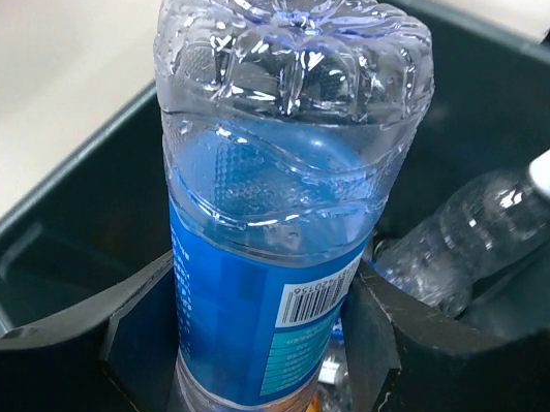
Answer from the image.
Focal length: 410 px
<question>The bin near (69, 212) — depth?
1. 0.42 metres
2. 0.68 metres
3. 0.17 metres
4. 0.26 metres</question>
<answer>4</answer>
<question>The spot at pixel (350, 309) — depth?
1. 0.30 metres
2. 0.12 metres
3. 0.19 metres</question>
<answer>2</answer>
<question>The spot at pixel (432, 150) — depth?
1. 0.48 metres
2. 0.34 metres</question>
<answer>2</answer>
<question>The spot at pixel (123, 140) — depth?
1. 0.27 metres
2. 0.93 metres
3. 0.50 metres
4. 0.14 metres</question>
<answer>1</answer>
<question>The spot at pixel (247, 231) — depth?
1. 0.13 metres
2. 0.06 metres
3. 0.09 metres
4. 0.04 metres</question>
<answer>3</answer>
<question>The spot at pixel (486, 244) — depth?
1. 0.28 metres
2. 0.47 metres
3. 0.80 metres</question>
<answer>1</answer>
